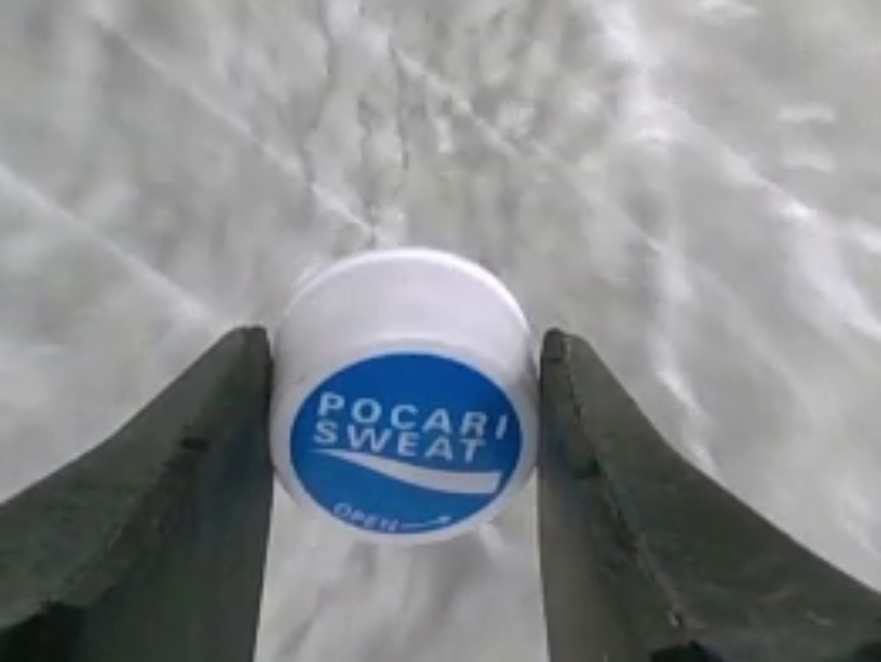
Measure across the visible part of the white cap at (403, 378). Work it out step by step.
Physical span ~ 3.0 cm
Opposite edges: (403, 251), (403, 538)
Apparent span = 538 - 251 = 287 px
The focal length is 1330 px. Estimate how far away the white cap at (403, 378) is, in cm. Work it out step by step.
Distance from the camera = focal length * physical span / apparent span = 1330 * 3.0 / 287 = 13.9 cm
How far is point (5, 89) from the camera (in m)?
0.28
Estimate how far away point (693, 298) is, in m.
0.31
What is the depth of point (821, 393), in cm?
32.4
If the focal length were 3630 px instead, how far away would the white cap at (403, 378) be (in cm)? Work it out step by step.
Distance from the camera = focal length * physical span / apparent span = 3630 * 3.0 / 287 = 37.9 cm
